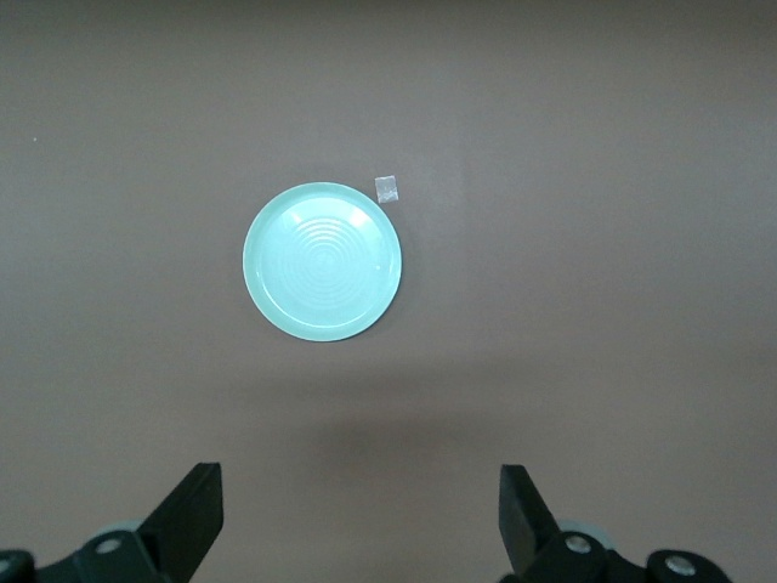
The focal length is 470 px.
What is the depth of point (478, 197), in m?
0.549
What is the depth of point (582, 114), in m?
0.540
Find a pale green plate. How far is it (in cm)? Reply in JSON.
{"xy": [321, 261], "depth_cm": 55.5}
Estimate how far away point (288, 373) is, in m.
0.568
